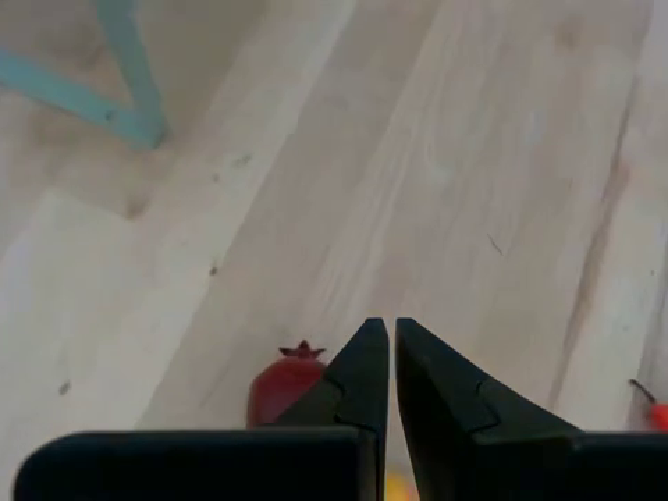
Comparing the spot at pixel x=32, y=345 and the spot at pixel x=479, y=159, the smaller distance from the camera belongs to the spot at pixel x=32, y=345.
The dark red fruit at pixel x=284, y=390 is at a depth of 7.2 inches.
Relative to the camera, the spot at pixel x=292, y=408 sits at a depth of 2.6 inches.
